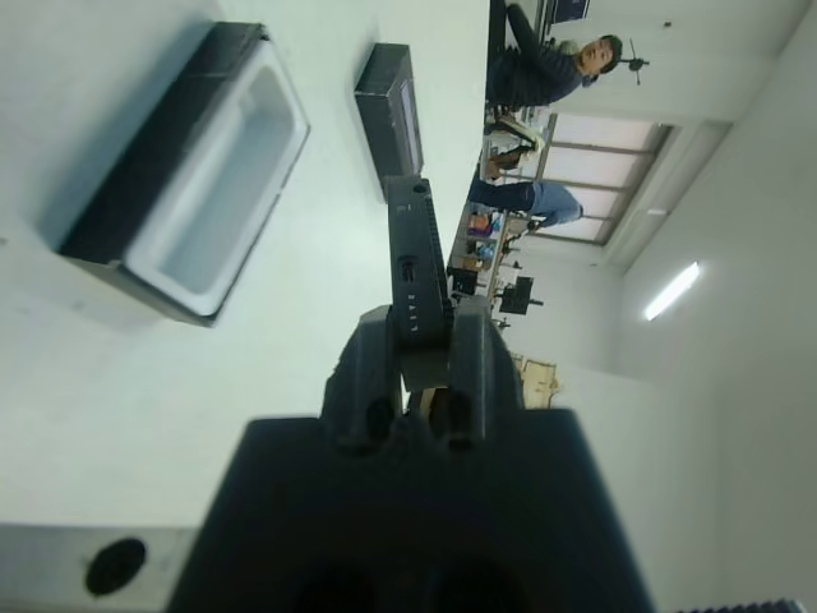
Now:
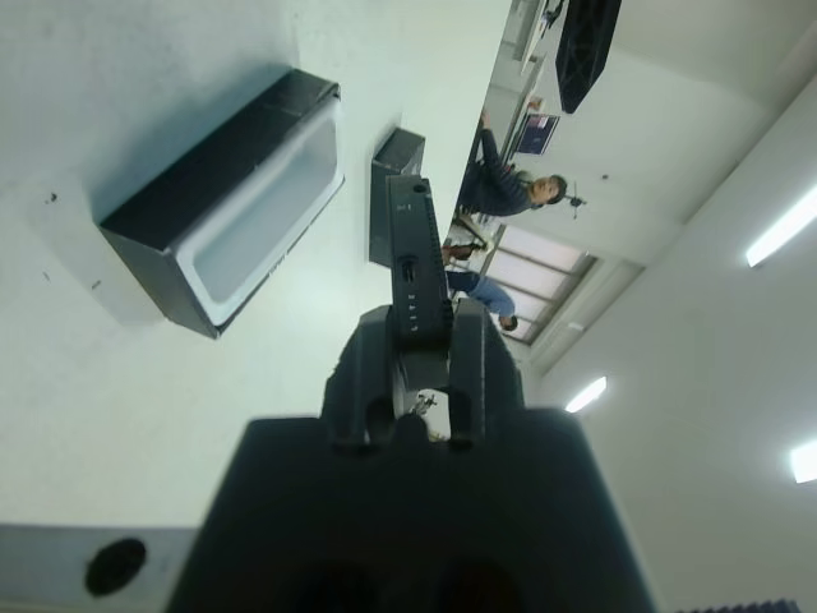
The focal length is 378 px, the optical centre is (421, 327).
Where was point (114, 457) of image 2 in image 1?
[167, 442]
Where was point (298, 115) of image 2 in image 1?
[222, 76]
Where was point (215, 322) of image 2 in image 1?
[203, 313]
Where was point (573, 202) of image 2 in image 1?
[633, 65]
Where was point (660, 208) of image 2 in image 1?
[743, 48]
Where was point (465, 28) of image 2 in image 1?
out of view
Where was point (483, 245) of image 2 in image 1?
[532, 146]
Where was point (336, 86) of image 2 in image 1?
[260, 27]
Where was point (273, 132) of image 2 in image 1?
[199, 103]
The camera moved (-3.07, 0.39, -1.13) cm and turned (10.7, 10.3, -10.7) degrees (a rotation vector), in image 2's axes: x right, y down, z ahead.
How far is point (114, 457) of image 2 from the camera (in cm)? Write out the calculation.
In image 1: (167, 442)
Lens distortion: small
Corrected for the turn = (167, 442) rotated by (-10.7, -10.3, 10.7) degrees = (-2, 481)
Parallax in x = -2 - 114 = -116 px
Pixels from centre = -2 - 421 = -423 px
Depth = (focal length · move right - pixels from centre · move ahead) / parallax = (378 · (-3.07) - (-423) · (-1.13)) / (-116) = (-1160.46 - 477.99) / (-116) = -1638.45 / (-116) = 14.1 cm
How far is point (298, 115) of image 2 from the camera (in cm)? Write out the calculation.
In image 1: (222, 76)
Lens distortion: small
Corrected for the turn = (222, 76) rotated by (-10.7, -10.3, 10.7) degrees = (201, 111)
Parallax in x = 201 - 298 = -97 px
Pixels from centre = 201 - 421 = -220 px
Depth = (focal length · move right - pixels from centre · move ahead) / parallax = (378 · (-3.07) - (-220) · (-1.13)) / (-97) = (-1160.46 - 248.6) / (-97) = -1409.06 / (-97) = 14.5 cm
